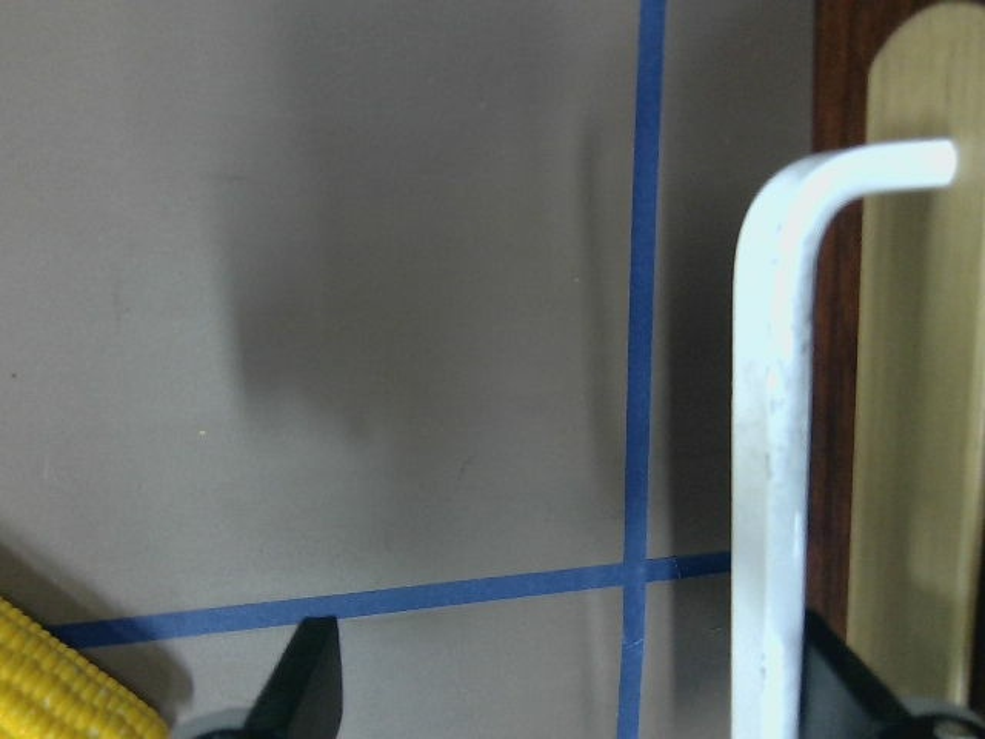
The move that takes the tool tip to the drawer handle seen at column 765, row 462, in its own frame, is 4.0 centimetres right, 4.2 centimetres up and 1.7 centimetres back.
